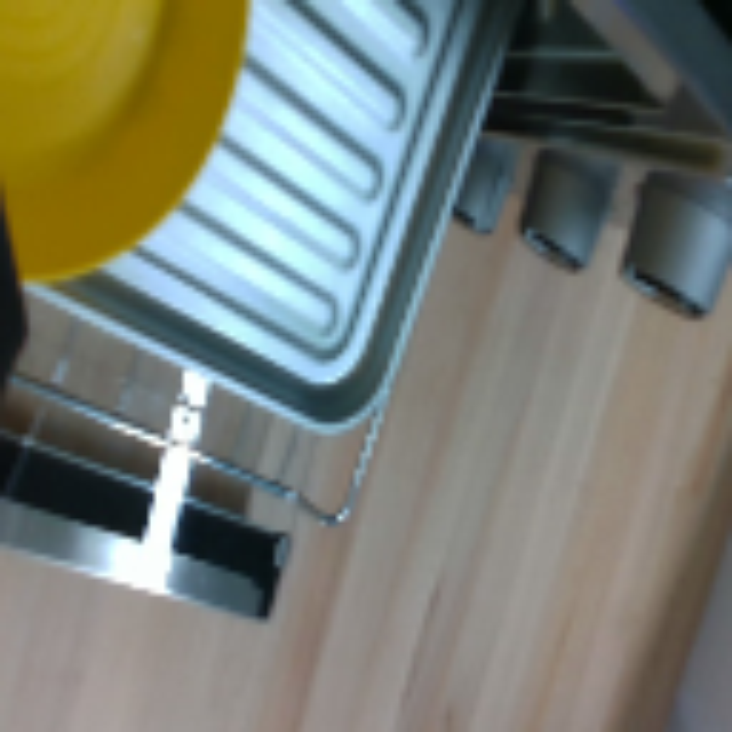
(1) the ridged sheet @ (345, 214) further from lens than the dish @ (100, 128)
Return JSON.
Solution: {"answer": true}
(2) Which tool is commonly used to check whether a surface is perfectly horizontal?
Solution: A spirit level
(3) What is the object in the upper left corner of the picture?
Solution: A round yellow plate or dish
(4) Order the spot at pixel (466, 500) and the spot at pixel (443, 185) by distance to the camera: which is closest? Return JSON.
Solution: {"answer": "spot at pixel (443, 185)"}
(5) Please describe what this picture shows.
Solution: The picture shows a round yellow dish on a ridged metal tray, with a wire frame beneath it and three grey knob-like objects to the right, above a light wooden surface.
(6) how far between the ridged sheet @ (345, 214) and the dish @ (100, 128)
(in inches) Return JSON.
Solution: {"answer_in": 3.7}
